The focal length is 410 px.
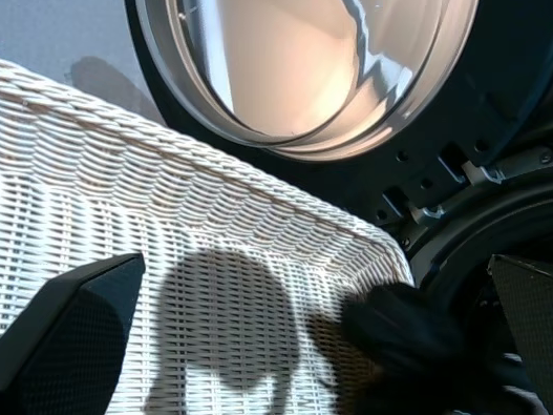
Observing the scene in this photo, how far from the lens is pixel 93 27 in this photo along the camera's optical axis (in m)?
0.757

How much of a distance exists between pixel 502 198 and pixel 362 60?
0.165 metres

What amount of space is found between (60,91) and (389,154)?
0.256 metres

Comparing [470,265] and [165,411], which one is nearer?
[165,411]

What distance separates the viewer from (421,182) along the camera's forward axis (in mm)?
357

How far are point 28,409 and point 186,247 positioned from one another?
0.226 m

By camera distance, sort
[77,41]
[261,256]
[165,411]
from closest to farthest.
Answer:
[165,411] < [261,256] < [77,41]

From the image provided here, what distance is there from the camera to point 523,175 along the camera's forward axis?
13.16 inches

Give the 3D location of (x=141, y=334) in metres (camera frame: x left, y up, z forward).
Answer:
(0.081, -0.076, 0.242)

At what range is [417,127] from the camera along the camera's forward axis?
337 mm

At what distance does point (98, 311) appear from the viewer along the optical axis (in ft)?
0.272

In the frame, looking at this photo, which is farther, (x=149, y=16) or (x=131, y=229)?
(x=149, y=16)

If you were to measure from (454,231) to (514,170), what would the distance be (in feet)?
0.237

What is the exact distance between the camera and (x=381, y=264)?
1.277 ft

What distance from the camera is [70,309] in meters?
0.074

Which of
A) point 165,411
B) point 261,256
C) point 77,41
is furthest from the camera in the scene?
point 77,41

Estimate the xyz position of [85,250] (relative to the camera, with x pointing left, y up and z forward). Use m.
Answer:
(0.112, -0.025, 0.237)

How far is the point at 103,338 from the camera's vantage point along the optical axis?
0.278 feet

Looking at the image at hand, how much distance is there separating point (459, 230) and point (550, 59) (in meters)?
0.155

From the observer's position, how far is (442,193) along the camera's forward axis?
354mm

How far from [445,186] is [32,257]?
306 millimetres

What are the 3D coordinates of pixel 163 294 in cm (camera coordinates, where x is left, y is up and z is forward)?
(7.3, -5.7, 26.4)

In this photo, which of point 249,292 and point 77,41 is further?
point 77,41
